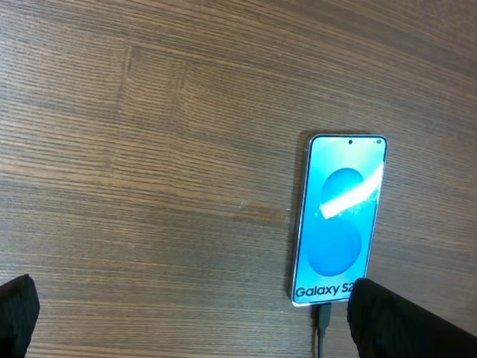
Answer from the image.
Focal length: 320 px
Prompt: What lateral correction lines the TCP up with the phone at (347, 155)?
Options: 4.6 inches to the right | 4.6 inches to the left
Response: 4.6 inches to the right

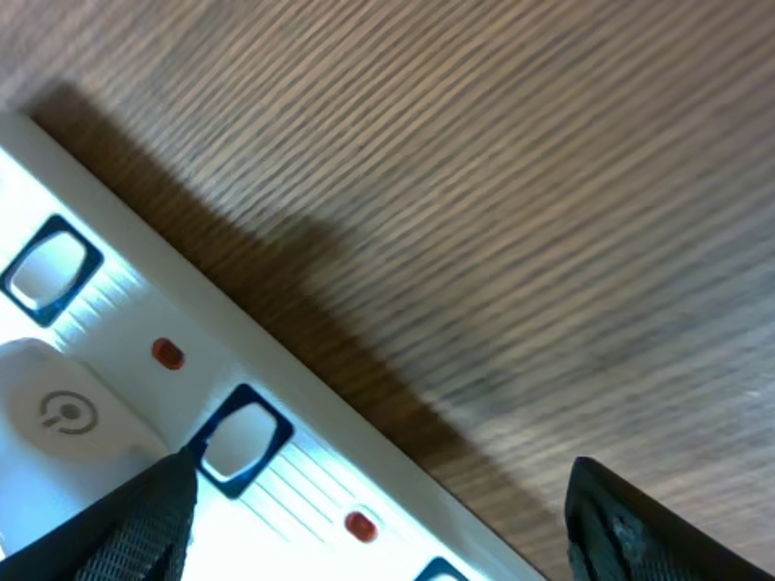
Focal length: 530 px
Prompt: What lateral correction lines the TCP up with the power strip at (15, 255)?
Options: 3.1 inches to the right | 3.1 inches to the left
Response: 3.1 inches to the left

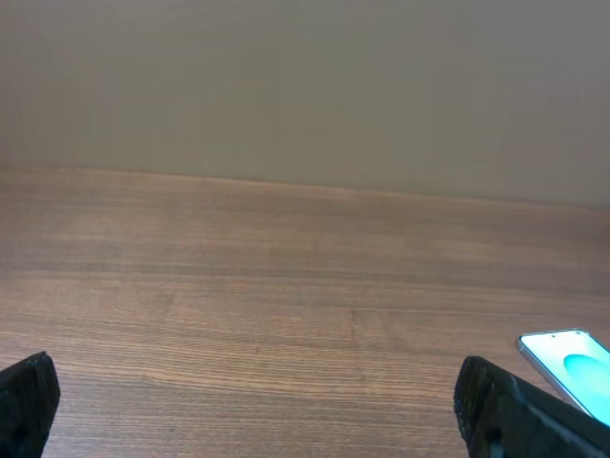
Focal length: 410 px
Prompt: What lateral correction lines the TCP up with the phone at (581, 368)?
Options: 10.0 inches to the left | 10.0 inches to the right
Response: 10.0 inches to the right

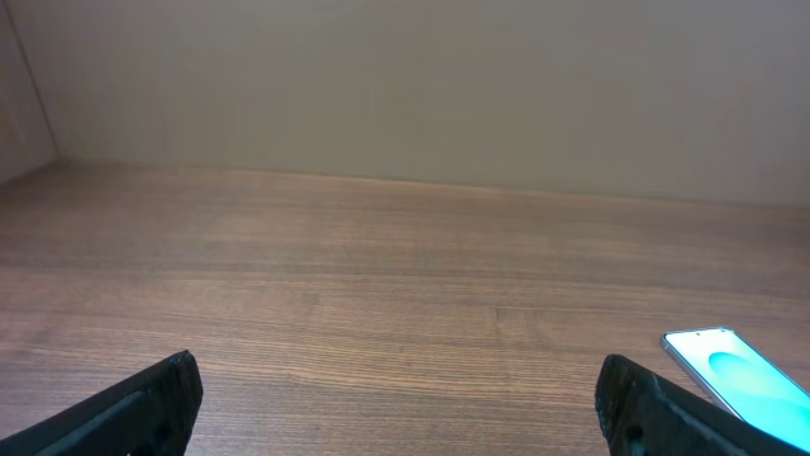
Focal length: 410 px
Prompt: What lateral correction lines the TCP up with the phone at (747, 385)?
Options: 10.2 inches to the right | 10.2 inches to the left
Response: 10.2 inches to the right

